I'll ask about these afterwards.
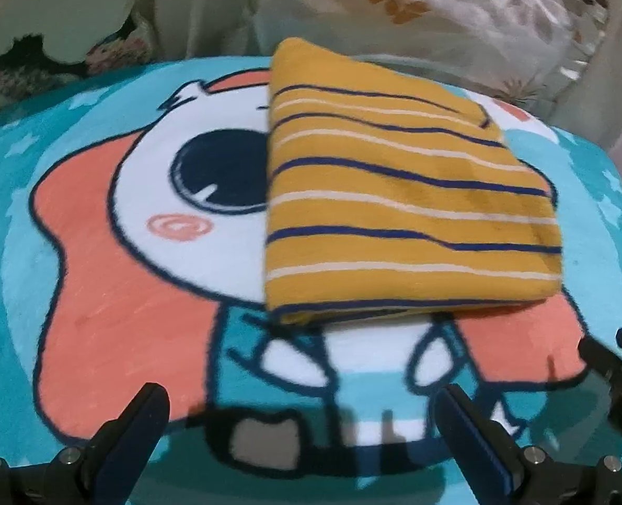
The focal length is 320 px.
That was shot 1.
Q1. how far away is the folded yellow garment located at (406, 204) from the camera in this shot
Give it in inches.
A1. about 7.5 inches

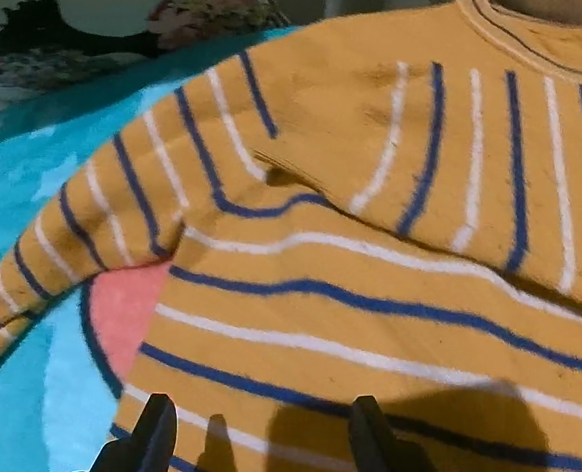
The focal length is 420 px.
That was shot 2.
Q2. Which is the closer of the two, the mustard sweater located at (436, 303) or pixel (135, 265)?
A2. the mustard sweater located at (436, 303)

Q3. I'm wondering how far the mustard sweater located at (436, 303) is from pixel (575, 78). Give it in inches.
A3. about 6.6 inches

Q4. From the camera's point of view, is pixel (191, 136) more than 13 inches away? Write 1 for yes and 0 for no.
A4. 0

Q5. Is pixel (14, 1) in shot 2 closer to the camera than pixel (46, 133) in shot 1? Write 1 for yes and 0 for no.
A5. 1

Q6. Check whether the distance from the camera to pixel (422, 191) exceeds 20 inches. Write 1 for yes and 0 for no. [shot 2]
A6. 0

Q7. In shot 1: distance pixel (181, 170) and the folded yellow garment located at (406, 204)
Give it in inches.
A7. about 6.8 inches

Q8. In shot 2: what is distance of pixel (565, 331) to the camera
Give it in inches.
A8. about 5.0 inches

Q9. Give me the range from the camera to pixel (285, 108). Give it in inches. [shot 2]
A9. about 8.5 inches

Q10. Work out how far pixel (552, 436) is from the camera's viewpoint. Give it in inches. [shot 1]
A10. about 6.2 inches

